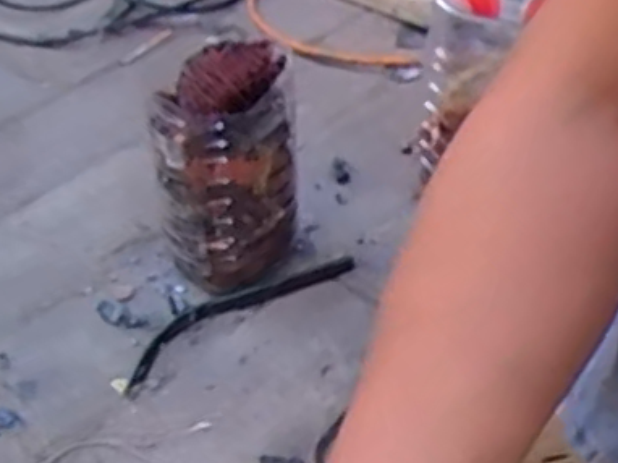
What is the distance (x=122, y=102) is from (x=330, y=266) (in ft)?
0.999

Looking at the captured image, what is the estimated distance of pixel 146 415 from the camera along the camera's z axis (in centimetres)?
57.4

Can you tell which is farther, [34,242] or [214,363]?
[34,242]

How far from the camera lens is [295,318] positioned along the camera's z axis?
63.9cm

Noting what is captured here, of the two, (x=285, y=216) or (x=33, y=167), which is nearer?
(x=285, y=216)

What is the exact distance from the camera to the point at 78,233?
729 mm

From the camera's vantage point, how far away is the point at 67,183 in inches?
30.66

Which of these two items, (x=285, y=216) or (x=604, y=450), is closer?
(x=604, y=450)

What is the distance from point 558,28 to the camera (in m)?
0.296

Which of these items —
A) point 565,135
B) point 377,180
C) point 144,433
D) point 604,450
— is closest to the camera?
point 565,135

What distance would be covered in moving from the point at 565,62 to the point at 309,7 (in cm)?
73.5

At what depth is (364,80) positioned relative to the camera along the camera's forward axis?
88.2cm

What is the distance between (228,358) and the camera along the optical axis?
24.24 inches

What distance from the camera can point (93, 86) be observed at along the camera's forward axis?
2.940 feet

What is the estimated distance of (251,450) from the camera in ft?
1.785

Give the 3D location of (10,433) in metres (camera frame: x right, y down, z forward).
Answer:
(-0.195, 0.131, 0.573)

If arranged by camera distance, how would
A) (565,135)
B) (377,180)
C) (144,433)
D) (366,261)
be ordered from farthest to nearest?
(377,180), (366,261), (144,433), (565,135)

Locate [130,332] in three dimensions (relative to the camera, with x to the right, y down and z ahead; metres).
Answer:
(-0.127, 0.072, 0.632)

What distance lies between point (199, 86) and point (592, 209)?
1.059ft

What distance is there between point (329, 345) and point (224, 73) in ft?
0.636

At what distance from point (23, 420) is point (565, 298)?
0.396m

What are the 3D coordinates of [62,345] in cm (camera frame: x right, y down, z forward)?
(-17.5, 8.1, 62.6)

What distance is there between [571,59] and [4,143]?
2.138 feet
